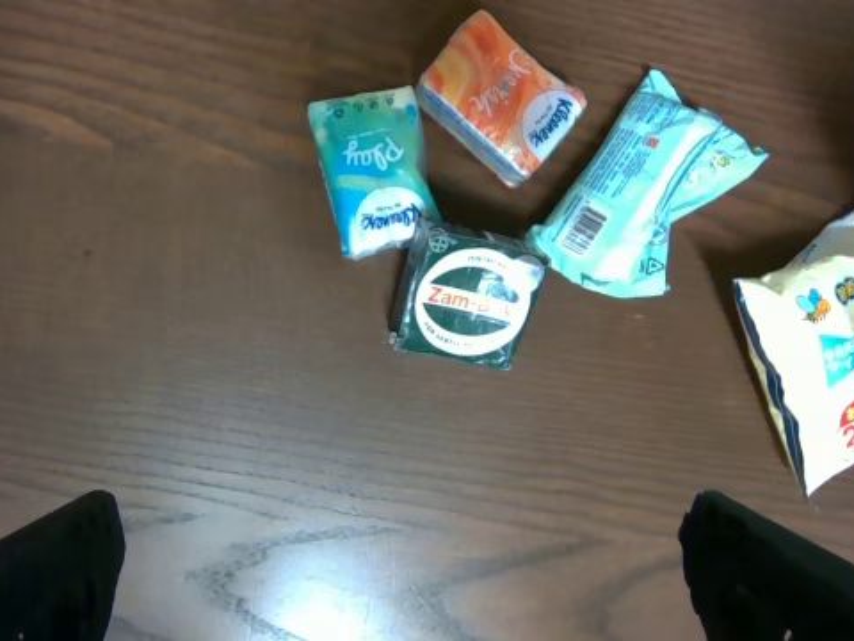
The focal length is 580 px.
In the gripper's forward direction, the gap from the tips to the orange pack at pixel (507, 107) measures 23 cm.
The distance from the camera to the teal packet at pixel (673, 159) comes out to 29 cm.
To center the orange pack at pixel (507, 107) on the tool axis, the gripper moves 5 cm to the right and 4 cm up.
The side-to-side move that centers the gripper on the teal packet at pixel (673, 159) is 14 cm to the right.
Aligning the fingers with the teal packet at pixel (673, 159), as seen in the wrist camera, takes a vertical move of 2 cm up.
